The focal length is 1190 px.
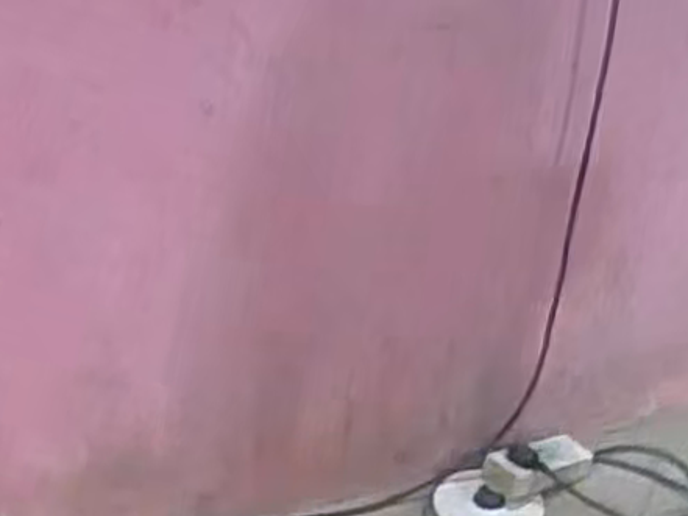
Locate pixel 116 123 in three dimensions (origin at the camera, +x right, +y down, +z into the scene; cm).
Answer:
(-19.8, -11.6, 105.8)

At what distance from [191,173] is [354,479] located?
15.93 inches

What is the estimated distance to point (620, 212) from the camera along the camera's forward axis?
1.596 meters

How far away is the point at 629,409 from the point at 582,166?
335 mm

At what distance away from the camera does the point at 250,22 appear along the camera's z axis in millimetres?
1051

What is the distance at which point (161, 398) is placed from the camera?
122.8 cm

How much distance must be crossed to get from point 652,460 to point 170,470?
0.611 meters

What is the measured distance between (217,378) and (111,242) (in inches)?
7.59

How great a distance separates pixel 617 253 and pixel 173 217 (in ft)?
2.326

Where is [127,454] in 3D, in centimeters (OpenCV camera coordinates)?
(-22.4, 20.4, 123.5)

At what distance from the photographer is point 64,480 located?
48.19 inches

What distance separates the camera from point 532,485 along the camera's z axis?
1.369 m

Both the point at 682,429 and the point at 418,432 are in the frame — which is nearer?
the point at 418,432

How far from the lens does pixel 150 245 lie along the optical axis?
1147 mm

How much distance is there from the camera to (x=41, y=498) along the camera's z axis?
121.4 centimetres

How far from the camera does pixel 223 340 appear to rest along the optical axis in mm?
1223

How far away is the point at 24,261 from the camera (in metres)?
1.114

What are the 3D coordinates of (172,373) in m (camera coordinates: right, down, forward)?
(-0.174, 0.119, 1.221)

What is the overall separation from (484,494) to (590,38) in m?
0.600
